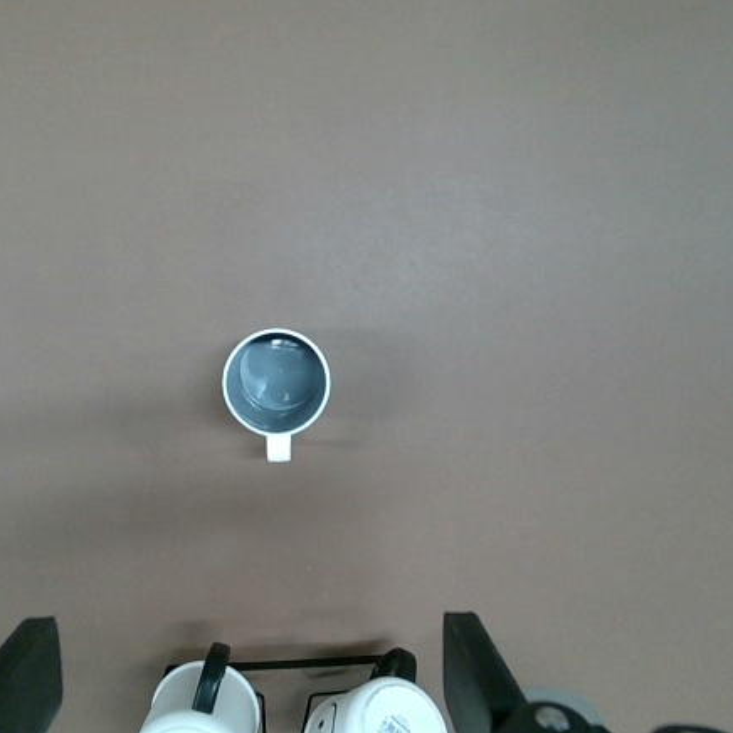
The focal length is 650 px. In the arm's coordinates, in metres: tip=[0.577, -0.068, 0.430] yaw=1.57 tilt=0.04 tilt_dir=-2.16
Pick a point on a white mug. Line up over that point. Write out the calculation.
White mug: pixel (199, 730)
Going straight down, the gripper lands at: (294, 417)
Error right in the picture ≈ -0.068 m
Error up in the picture ≈ -0.214 m
Picture right, in the arm's axes = (cos(yaw), sin(yaw)) = (cos(1.57), sin(1.57)) = (0.001, 1.000)
Picture up, in the arm's axes = (-sin(yaw), cos(yaw)) = (-1.000, 0.001)
Move = error right * picture right + error up * picture up = -0.068 * (0.001, 1.000) + (-0.214) * (-1.000, 0.001) = (0.214, -0.068) m
Target = tip + move = (0.577, -0.068) + (0.214, -0.068) = (0.791, -0.136) m
Distance to move = sqrt(0.214^2 + (-0.068)^2) = 0.225 m
Lined up already (within 0.02 m)? 0.225 >= 0.02, so no
